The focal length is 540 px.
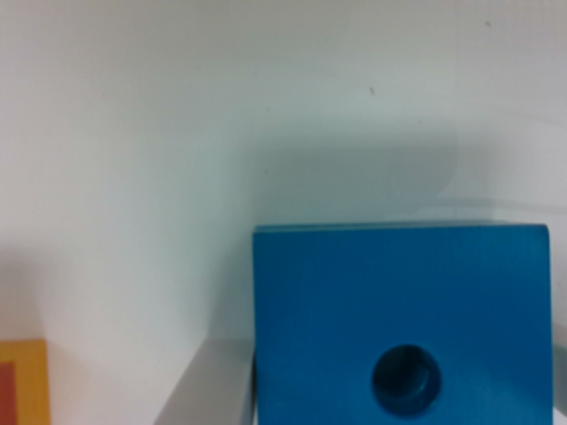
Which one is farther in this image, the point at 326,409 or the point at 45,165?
the point at 45,165

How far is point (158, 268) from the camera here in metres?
0.150

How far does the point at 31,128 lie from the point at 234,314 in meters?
0.074

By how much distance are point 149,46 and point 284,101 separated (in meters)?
0.039

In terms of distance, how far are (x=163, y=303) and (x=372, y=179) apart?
0.222 ft

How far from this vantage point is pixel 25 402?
0.440 ft

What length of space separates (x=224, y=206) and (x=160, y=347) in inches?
1.69

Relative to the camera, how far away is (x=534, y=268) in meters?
0.125

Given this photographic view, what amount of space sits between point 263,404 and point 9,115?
0.327 feet

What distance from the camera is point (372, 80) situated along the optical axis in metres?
0.151

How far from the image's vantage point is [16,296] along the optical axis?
14.8cm

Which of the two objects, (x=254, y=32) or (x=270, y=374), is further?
(x=254, y=32)

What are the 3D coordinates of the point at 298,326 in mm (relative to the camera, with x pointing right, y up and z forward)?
(3, -26, 124)

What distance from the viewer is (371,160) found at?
0.152 m

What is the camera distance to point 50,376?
14.9cm

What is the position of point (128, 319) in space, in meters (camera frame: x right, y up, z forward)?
(-0.043, -0.030, 0.150)

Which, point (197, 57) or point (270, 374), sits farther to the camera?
point (197, 57)

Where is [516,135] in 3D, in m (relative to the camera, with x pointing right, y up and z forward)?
(0.065, 0.021, 0.154)

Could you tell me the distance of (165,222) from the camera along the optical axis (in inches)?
5.88

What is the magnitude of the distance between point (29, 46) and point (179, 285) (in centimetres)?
7.5

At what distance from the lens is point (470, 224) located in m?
0.155
